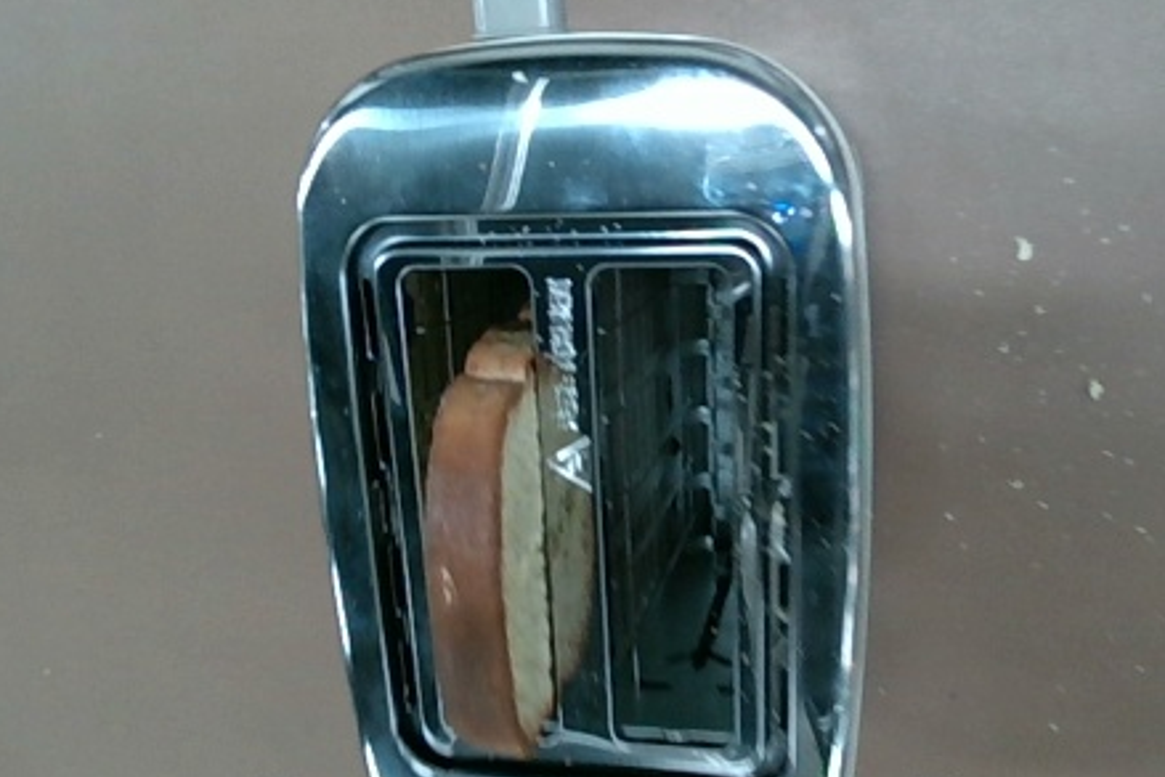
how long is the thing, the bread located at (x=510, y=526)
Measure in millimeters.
111
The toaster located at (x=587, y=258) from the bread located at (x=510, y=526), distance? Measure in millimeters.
70
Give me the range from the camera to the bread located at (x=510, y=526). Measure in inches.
9.6
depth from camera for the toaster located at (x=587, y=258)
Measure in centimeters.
25.9
